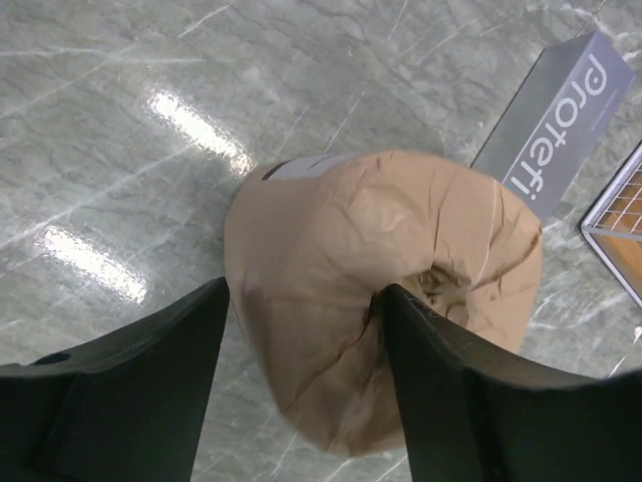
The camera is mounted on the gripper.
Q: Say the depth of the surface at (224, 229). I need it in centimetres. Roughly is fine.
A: 21 cm.
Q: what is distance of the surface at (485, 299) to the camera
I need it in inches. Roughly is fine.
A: 5 in.
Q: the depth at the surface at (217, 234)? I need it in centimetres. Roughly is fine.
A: 22 cm.
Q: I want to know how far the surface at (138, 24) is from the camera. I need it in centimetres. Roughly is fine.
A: 19 cm.
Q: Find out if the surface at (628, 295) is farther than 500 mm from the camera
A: No.
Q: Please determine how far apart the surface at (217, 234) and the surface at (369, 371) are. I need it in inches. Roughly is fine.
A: 5 in.
